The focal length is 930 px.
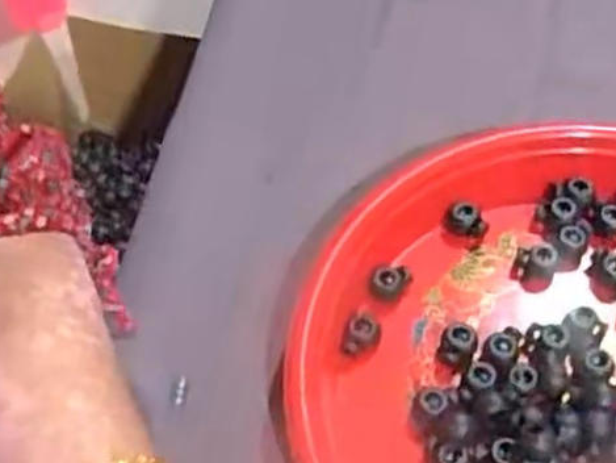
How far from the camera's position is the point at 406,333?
0.402m

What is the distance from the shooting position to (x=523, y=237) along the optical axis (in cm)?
42.7

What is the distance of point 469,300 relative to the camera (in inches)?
16.19

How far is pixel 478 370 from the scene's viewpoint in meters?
0.378

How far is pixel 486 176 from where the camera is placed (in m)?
0.435

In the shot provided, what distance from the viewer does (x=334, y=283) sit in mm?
408

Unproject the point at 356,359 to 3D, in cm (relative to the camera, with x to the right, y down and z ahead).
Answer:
(2.1, 5.5, 39.3)

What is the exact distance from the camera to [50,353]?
29.4 centimetres

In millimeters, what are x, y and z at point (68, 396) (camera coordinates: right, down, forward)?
(-73, 51, 284)

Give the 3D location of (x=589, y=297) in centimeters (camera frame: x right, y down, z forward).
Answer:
(12.5, 3.0, 40.8)

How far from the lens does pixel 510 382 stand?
37.3 centimetres

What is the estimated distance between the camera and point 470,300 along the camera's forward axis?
411mm
